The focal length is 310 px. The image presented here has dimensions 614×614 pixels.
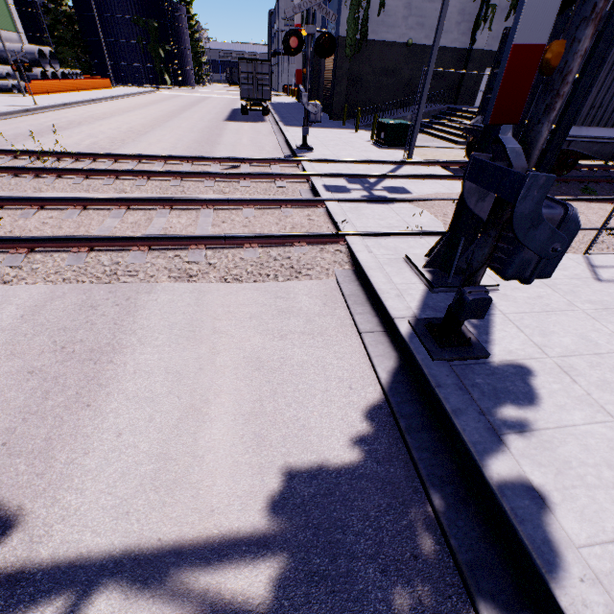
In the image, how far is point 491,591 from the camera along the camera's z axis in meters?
2.00

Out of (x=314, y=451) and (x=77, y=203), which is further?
(x=77, y=203)

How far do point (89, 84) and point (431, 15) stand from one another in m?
36.2

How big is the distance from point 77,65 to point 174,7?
1909 centimetres

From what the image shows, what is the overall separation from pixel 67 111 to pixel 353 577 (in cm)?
2929

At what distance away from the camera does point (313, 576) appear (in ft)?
6.77

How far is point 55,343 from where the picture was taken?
363cm

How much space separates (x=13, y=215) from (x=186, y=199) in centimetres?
340

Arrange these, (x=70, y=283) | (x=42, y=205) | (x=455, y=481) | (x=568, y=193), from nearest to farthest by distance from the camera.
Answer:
1. (x=455, y=481)
2. (x=70, y=283)
3. (x=42, y=205)
4. (x=568, y=193)

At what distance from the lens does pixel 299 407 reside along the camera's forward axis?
10.2ft

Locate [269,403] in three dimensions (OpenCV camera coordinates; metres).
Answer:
(-0.39, 0.99, 3.14)

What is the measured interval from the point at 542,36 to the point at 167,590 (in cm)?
433

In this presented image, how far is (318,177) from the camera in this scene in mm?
9461

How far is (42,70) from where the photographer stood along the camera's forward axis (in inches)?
1235

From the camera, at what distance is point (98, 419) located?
2885mm

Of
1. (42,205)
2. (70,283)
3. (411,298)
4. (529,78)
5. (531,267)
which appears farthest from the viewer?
(42,205)

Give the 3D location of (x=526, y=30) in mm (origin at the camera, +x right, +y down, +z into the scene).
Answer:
(1408, -1778, 1972)

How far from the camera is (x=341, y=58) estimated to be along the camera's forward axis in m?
21.6

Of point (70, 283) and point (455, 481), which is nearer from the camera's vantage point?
point (455, 481)

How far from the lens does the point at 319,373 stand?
11.5ft

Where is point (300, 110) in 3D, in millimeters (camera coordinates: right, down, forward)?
(-596, -18752, 29344)

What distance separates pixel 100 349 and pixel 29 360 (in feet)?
2.28

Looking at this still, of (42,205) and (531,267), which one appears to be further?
(42,205)
